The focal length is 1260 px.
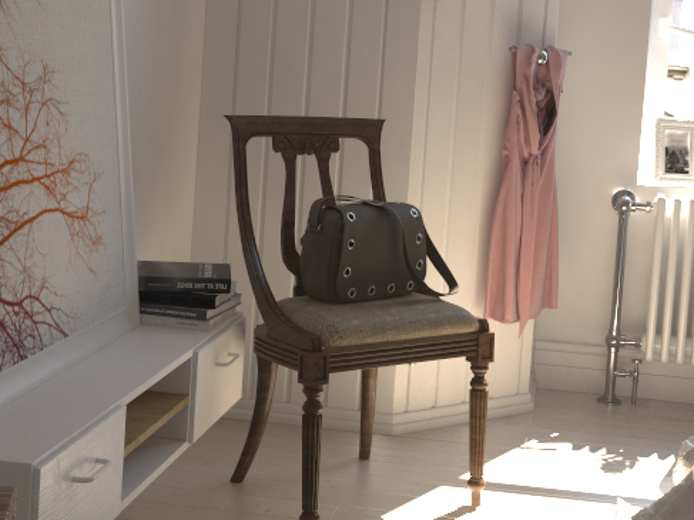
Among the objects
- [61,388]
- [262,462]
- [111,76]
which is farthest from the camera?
[262,462]

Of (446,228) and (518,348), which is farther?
(518,348)

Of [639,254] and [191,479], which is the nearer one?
[191,479]

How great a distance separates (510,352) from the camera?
382 centimetres

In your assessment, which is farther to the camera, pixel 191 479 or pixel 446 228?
pixel 446 228

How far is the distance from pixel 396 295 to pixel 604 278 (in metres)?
1.25

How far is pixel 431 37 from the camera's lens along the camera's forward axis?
11.3ft

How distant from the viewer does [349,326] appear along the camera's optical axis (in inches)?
111

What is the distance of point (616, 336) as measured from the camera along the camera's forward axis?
157 inches

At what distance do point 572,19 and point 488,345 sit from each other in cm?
140

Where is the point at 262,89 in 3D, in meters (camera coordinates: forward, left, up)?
(3.53, 0.24, 0.48)

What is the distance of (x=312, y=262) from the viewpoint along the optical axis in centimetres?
293

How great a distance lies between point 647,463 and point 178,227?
144cm

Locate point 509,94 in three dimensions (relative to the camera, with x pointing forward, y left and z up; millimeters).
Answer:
(3640, -475, 483)

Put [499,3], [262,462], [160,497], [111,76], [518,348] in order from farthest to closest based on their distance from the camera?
1. [518,348]
2. [499,3]
3. [262,462]
4. [160,497]
5. [111,76]

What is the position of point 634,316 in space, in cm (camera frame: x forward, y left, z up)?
(407, -94, -19)

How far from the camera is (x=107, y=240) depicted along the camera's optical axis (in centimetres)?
264

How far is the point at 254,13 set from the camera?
3.50 meters

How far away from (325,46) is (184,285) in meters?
0.97

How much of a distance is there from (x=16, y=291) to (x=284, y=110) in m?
1.42

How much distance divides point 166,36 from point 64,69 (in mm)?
830

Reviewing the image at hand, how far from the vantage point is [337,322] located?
2809 millimetres

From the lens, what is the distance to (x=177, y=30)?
130 inches
